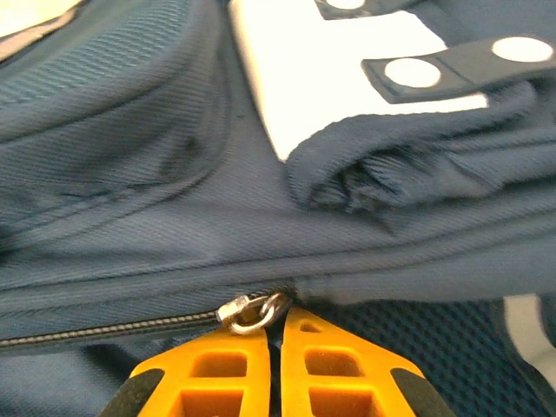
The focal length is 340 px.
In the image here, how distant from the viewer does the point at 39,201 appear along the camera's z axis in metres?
0.07

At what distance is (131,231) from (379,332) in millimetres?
86

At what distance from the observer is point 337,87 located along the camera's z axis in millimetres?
94

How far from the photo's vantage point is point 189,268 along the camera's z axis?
0.245 ft

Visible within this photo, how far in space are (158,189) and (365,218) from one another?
0.05 metres

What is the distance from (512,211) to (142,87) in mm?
92

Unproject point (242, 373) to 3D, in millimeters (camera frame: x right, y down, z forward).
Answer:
(-7, 36, 73)

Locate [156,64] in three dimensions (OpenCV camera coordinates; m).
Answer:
(-0.023, -0.027, 0.065)

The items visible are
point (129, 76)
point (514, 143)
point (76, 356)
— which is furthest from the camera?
point (76, 356)

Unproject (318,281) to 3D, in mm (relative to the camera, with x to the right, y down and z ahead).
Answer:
(10, 18, 82)

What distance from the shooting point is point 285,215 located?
0.08 meters

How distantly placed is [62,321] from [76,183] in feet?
0.10

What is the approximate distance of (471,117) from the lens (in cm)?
8.3

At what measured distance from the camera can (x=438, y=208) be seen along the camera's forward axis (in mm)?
86

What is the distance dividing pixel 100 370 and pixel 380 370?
8.7cm

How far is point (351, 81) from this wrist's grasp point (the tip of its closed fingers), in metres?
0.07

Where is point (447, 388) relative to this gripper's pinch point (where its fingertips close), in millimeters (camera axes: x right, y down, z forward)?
(53, 23, 12)

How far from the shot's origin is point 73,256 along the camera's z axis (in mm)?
73

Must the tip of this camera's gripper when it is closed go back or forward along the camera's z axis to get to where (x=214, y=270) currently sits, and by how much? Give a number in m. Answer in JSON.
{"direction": "back", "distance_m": 0.019}

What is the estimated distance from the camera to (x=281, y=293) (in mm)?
79

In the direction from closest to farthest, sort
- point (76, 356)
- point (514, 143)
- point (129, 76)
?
1. point (129, 76)
2. point (514, 143)
3. point (76, 356)

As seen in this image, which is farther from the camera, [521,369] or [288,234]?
[521,369]

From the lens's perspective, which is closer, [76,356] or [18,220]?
[18,220]

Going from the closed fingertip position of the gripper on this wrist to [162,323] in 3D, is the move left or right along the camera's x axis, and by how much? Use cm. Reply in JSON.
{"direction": "left", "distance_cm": 2.6}

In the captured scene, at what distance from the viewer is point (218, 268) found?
0.07 meters

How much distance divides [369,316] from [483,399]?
0.04 m
